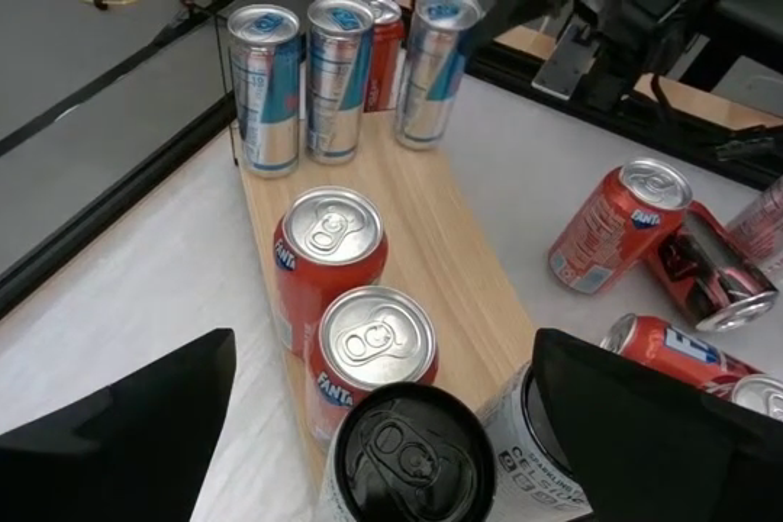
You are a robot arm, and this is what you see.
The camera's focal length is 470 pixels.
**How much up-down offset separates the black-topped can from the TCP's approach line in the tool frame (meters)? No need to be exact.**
Down: 0.06 metres.

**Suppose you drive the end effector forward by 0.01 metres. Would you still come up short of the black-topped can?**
Yes.

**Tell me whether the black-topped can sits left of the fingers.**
No.

